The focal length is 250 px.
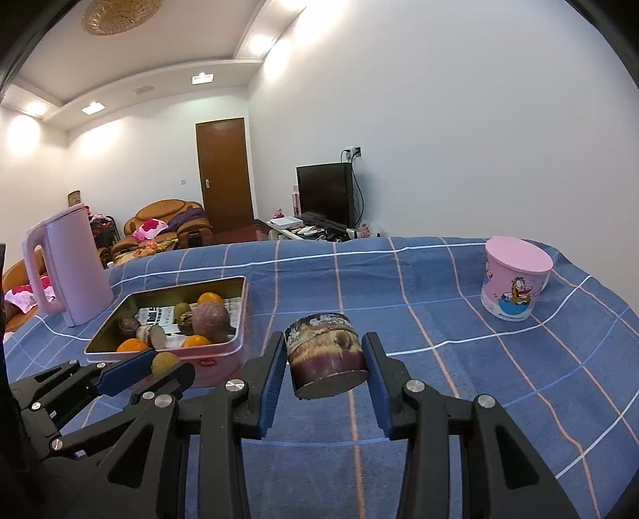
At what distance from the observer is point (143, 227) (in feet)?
8.92

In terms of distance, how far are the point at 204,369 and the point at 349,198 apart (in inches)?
58.87

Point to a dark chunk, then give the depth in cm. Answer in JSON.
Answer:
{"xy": [328, 357], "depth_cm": 9.3}

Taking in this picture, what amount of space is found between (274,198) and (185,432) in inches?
137.69

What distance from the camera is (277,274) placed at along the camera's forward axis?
0.36 meters

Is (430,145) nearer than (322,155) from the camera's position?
Yes

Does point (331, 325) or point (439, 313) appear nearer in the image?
point (331, 325)

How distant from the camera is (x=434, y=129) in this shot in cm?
96.7

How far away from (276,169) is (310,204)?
1310 mm

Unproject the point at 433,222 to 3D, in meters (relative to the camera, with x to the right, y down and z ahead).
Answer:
(0.581, -0.274, 1.169)

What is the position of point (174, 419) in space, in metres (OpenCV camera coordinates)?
(-0.047, 0.046, 0.057)

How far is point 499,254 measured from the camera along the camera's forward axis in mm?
246

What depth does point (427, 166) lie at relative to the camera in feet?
3.58

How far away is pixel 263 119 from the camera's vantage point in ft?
9.85

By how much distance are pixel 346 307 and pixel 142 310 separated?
314 millimetres

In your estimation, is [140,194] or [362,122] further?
[140,194]

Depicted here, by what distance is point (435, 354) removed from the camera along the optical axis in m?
0.22

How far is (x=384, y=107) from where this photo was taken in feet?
3.90
